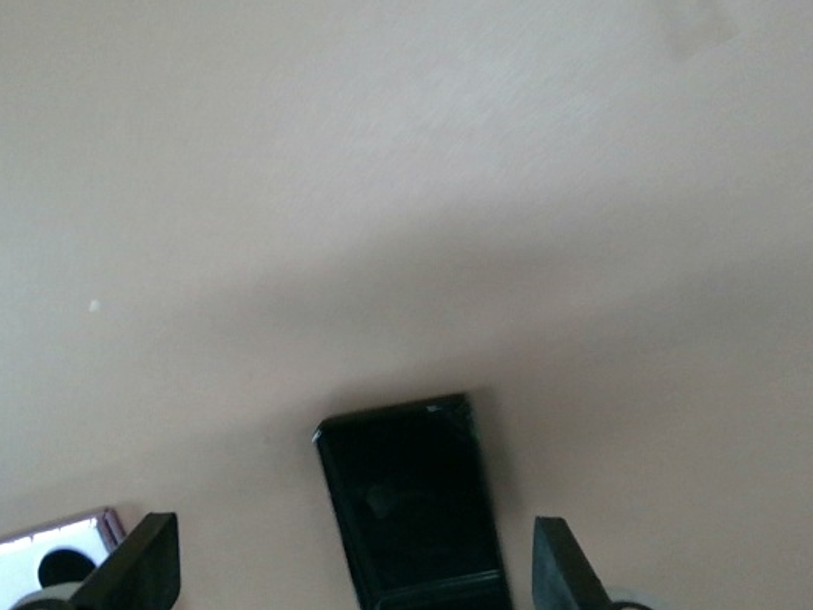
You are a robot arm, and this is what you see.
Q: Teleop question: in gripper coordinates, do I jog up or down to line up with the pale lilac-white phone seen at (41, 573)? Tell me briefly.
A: It's down in the gripper's frame.
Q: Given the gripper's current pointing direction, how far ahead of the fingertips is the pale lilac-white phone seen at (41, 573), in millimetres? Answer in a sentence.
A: Along where the gripper points, the separation between its tips and the pale lilac-white phone seen at (41, 573) is 117 mm.
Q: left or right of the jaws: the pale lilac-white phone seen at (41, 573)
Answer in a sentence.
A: Relative to the gripper, the pale lilac-white phone seen at (41, 573) is on the left.
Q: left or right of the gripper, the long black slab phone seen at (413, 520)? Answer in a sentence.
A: Compared with the jaws, the long black slab phone seen at (413, 520) is off to the right.
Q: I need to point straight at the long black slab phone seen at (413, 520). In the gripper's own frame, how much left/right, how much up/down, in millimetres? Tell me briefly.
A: Move 18 mm to the right and 45 mm down.
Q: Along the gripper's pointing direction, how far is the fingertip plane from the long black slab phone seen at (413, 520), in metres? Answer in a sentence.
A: The axial distance from the jaws to the long black slab phone seen at (413, 520) is 0.101 m.
